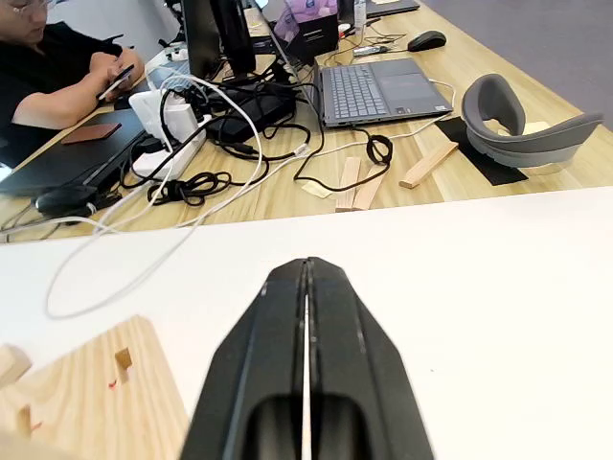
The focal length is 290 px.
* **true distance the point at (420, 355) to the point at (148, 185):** 50.0cm
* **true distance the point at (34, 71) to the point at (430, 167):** 108.3cm
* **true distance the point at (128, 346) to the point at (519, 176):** 51.7cm
